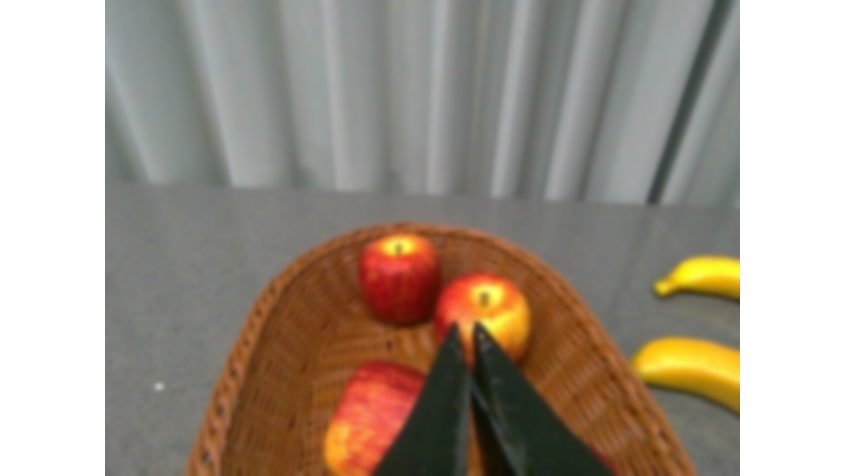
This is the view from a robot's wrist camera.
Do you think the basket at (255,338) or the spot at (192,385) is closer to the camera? the basket at (255,338)
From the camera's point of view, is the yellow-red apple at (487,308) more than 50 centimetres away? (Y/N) N
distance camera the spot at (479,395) approximately 8.2 centimetres
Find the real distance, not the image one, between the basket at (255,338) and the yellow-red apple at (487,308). approximately 15.4 centimetres
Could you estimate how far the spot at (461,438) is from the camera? approximately 6.3 centimetres
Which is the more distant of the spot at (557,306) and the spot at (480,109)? the spot at (480,109)
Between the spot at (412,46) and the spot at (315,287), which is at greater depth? the spot at (412,46)
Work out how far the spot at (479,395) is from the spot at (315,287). approximately 27.5 centimetres
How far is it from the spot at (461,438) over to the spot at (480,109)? approximately 57.5 centimetres
